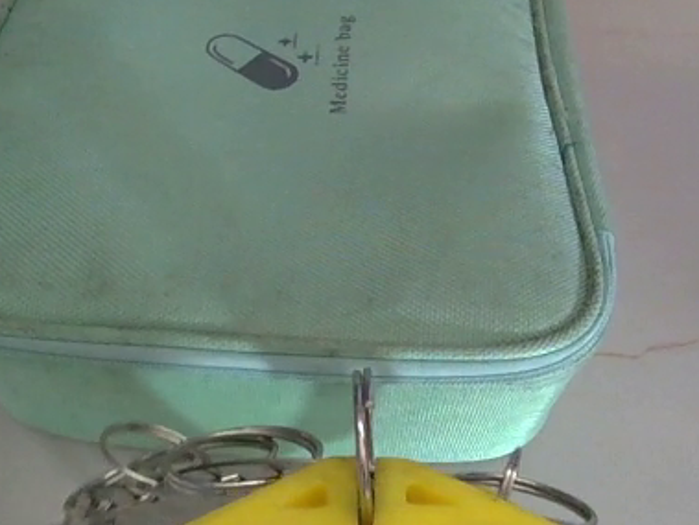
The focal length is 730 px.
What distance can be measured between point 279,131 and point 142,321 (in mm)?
85

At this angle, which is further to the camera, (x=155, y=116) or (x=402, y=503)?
(x=155, y=116)

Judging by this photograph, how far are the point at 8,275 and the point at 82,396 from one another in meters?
0.049

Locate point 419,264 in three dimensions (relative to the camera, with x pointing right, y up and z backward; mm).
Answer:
(21, 0, -220)

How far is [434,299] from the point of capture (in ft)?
0.699

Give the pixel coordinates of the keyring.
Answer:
[362,420]

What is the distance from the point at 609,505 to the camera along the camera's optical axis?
271mm

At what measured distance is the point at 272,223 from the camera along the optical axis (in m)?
0.226

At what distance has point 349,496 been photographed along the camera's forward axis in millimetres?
82

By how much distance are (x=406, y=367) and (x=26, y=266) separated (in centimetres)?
11.2

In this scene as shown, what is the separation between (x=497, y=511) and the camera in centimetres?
7.7

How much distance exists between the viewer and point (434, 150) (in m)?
0.249

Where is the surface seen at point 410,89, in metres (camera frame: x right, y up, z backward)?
(0.023, 0.064, -0.266)

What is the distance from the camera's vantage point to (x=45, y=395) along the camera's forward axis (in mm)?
236

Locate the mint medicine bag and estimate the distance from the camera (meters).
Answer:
(255,140), 0.247 meters

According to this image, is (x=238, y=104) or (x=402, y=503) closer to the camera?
(x=402, y=503)

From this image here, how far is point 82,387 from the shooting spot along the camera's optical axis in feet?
0.737

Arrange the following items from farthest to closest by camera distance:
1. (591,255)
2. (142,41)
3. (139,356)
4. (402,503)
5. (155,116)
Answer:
(142,41) → (155,116) → (591,255) → (139,356) → (402,503)

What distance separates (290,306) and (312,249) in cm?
2.2
